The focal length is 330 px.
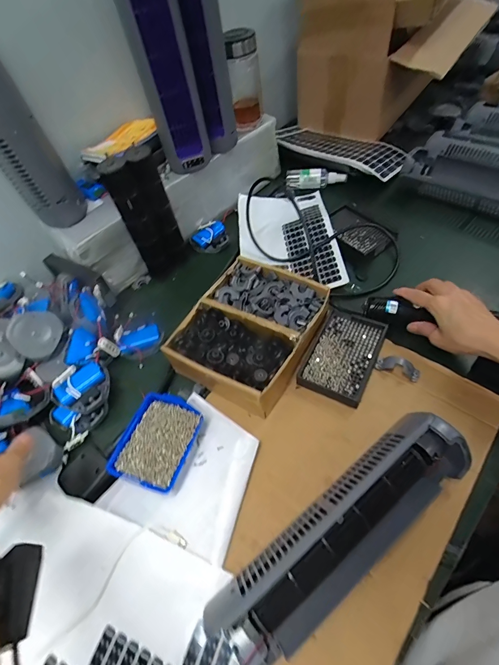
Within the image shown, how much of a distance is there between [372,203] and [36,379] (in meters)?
0.682

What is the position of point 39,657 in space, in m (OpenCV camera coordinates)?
(-0.211, 0.328, 0.337)

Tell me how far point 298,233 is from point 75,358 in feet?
1.485

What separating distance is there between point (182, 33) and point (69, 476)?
628 mm

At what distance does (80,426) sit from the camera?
18.88 inches

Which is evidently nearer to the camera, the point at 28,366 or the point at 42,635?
the point at 42,635

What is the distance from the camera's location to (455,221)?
2.038 ft

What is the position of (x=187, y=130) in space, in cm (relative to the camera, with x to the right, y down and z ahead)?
(-10.6, -34.3, 57.0)

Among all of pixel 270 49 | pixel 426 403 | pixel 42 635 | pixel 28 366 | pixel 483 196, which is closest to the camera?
pixel 42 635

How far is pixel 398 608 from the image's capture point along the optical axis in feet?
1.077

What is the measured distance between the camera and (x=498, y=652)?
0.219 m

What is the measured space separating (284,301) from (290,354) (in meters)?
0.105

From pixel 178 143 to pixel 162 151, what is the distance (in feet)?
0.161

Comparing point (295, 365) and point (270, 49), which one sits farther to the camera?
point (270, 49)

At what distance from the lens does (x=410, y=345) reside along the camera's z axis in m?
0.488

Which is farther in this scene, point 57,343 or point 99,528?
point 57,343

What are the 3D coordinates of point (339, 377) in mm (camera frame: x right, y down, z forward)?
(124, 62, 464)

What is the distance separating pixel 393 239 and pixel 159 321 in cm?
44.5

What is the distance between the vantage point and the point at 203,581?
1.167ft

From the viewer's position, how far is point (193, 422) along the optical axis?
1.413 ft

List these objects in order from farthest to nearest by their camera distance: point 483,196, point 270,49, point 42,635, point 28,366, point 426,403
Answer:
point 270,49
point 483,196
point 28,366
point 426,403
point 42,635

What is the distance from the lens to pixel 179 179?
0.617m

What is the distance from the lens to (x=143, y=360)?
0.538m
